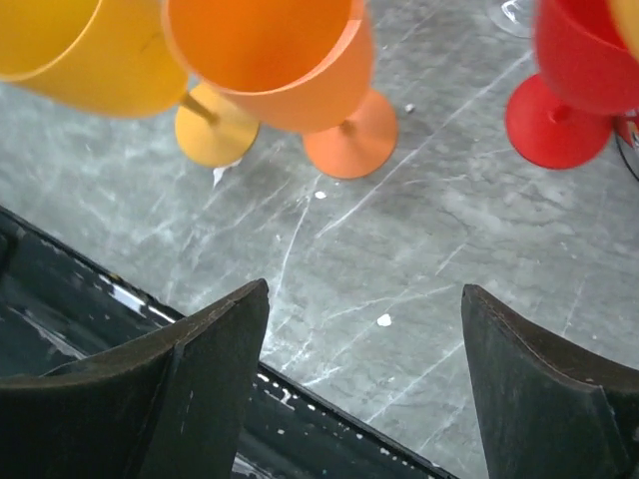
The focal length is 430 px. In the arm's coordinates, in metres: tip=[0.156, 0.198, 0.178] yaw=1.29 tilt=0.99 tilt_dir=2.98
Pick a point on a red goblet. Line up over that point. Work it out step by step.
Red goblet: pixel (590, 85)
Going straight down, the gripper lands at: (415, 289)
Gap right in the picture ≈ 0.090 m
Gap up in the picture ≈ 0.086 m
Picture right, in the arm's axes = (cos(yaw), sin(yaw)) = (cos(1.29), sin(1.29)) = (0.277, 0.961)
Picture up, in the arm's axes = (-sin(yaw), cos(yaw)) = (-0.961, 0.277)
Move = gap right × picture right + gap up × picture up = 0.090 × (0.277, 0.961) + 0.086 × (-0.961, 0.277) = (-0.058, 0.110) m
Goal = tip + move = (0.156, 0.198) + (-0.058, 0.110) = (0.098, 0.308) m
Distance to move = √((-0.058)² + 0.110²) = 0.124 m
Lined up before moving (within 0.02 m)? 0.124 ≥ 0.02, so no
